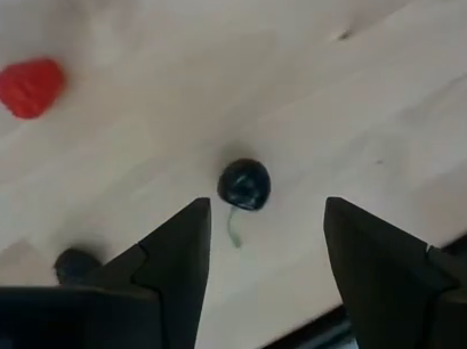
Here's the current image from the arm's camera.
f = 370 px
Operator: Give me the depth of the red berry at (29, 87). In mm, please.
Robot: 162 millimeters
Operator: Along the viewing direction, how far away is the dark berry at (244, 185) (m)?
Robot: 0.183 meters
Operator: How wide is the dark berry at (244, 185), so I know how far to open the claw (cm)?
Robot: 2.6 centimeters
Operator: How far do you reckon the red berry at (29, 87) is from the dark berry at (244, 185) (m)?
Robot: 0.108 meters
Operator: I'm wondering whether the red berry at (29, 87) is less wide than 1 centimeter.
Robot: no
